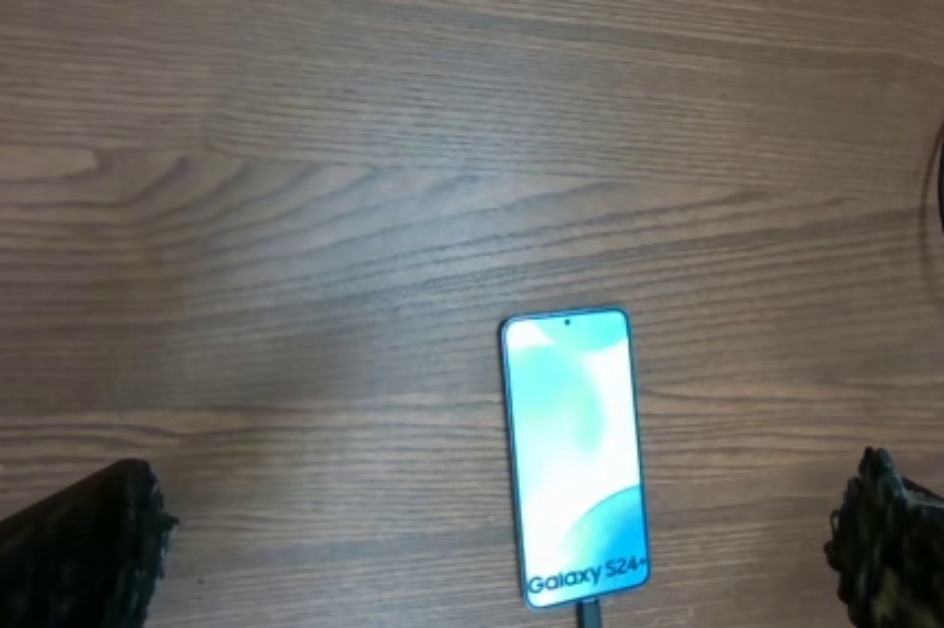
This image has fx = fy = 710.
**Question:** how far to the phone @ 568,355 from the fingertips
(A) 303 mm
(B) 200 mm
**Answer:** (A)

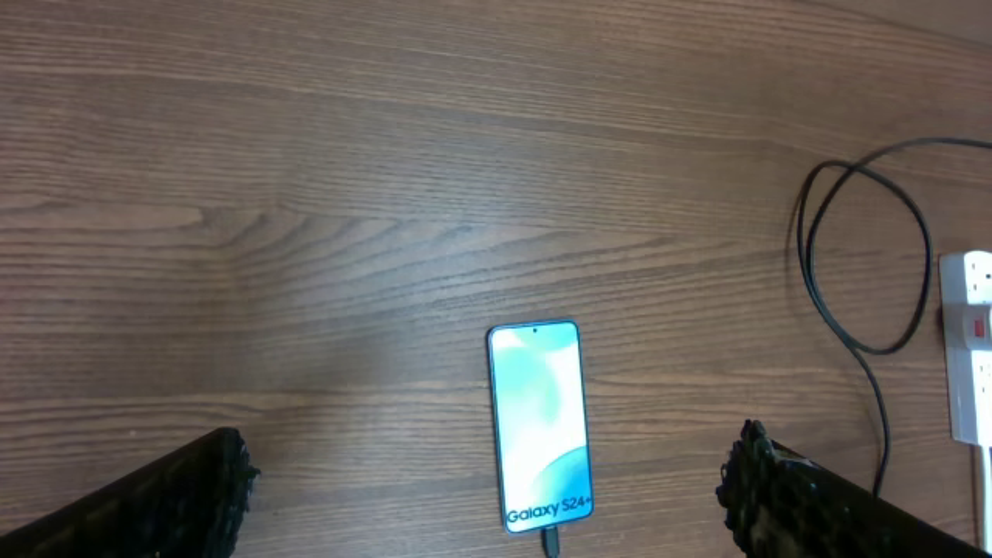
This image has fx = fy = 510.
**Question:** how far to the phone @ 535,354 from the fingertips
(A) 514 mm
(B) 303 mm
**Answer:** (B)

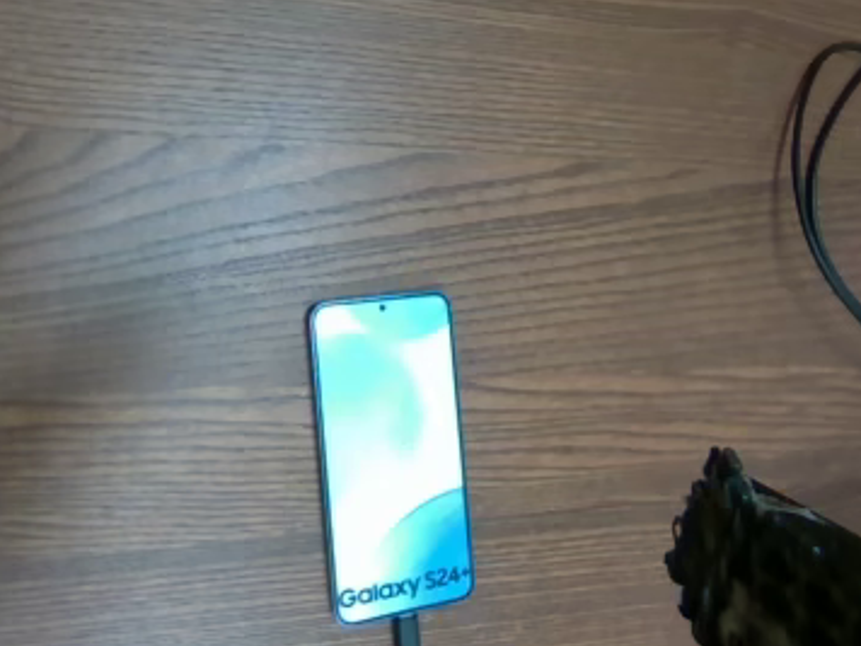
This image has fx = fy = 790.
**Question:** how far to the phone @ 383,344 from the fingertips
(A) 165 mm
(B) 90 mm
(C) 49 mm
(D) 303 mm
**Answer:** (D)

